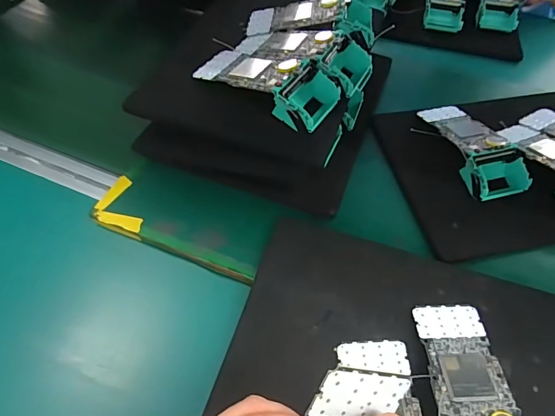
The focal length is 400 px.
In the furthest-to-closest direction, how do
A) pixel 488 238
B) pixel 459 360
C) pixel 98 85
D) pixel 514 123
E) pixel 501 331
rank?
pixel 98 85, pixel 514 123, pixel 488 238, pixel 501 331, pixel 459 360

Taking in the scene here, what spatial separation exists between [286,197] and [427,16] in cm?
53.2

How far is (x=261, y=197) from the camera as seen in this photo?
0.479 meters

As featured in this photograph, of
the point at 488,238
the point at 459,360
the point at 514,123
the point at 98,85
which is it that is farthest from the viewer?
the point at 98,85

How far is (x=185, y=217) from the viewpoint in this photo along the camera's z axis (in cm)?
49.3

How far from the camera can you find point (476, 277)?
42.3 cm

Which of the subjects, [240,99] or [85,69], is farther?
[85,69]

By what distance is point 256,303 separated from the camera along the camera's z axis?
0.415 m

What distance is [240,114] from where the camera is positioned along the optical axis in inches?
18.77

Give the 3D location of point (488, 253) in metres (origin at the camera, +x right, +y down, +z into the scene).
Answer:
(0.251, 0.054, 0.457)

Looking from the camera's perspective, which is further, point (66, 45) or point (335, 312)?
point (66, 45)

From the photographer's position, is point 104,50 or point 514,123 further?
point 104,50

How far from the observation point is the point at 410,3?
756 mm

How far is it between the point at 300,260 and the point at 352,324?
0.088m

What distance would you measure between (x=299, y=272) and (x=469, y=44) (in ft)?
2.009

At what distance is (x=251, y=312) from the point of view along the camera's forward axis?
1.348ft

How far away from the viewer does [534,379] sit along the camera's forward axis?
0.370 metres

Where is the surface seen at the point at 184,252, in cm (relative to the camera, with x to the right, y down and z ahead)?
(-10.9, 5.3, 47.2)

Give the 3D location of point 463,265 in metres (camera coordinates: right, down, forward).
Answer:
(0.211, 0.065, 0.437)

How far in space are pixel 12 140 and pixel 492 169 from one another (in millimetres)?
684

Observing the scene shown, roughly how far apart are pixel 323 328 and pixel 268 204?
157 mm

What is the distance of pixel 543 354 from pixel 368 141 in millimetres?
339

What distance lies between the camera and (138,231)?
47.4 centimetres
